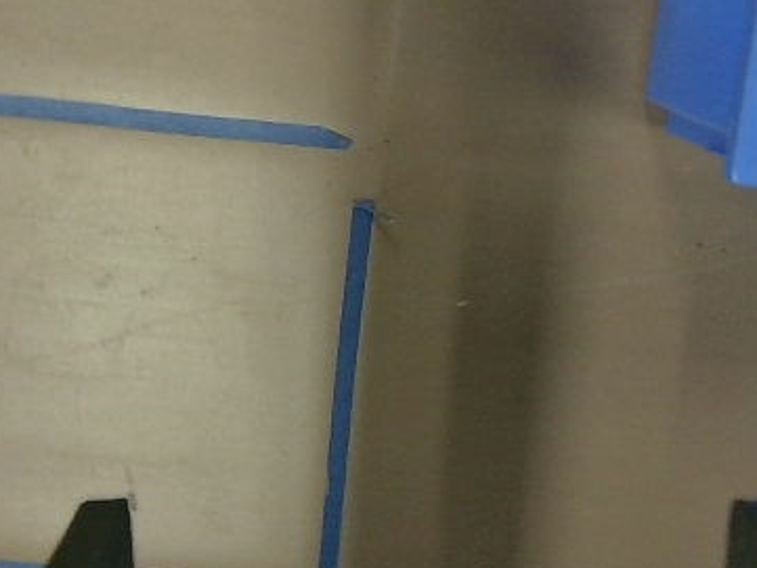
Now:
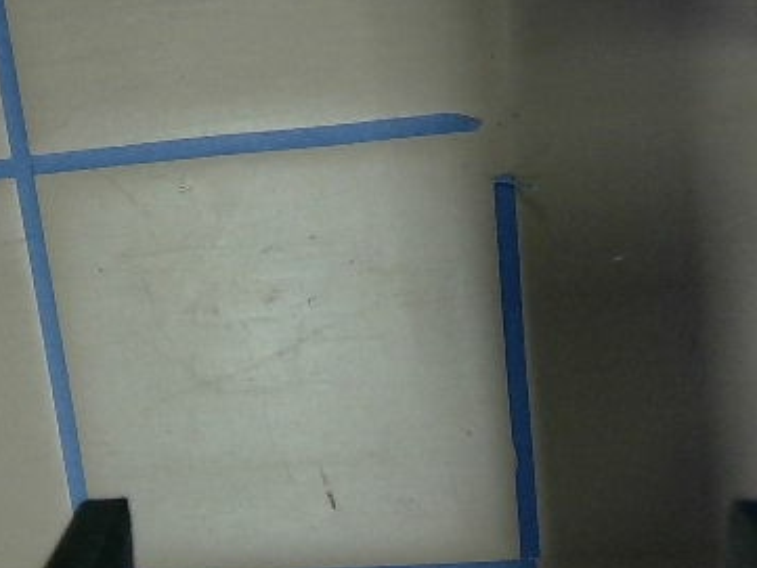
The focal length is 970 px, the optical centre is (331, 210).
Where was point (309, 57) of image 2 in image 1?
[188, 41]
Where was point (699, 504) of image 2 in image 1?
[495, 554]
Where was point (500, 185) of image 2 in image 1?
[358, 210]
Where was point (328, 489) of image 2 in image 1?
[128, 488]
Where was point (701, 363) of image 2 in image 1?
[522, 419]
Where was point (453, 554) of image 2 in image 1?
out of view
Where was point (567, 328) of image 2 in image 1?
[400, 364]
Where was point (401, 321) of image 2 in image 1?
[235, 330]
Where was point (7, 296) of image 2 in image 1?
out of view
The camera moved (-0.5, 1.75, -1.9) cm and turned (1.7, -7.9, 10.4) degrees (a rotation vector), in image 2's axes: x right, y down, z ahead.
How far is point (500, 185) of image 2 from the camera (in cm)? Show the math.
Same point in image 1: (358, 210)
Lens distortion: small
Corrected for the turn = (358, 210) rotated by (-1.7, 7.9, -10.4) degrees = (495, 222)
Parallax in y = 222 - 185 = 37 px
Pixels from centre = 222 - 210 = 12 px
Depth = (focal length * move down - pixels from centre * move ahead) / parallax = (970 * 1.75 - 12 * (-1.9)) / 37 = (1697.5 - (-22.8)) / 37 = 1720.3 / 37 = 46.5 cm
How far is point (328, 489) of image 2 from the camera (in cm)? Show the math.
Same point in image 1: (128, 488)
Lens distortion: small
Corrected for the turn = (128, 488) rotated by (-1.7, 7.9, -10.4) degrees = (318, 535)
Parallax in y = 535 - 489 = 46 px
Pixels from centre = 535 - 210 = 325 px
Depth = (focal length * move down - pixels from centre * move ahead) / parallax = (970 * 1.75 - 325 * (-1.9)) / 46 = (1697.5 - (-617.5)) / 46 = 2315 / 46 = 50.3 cm
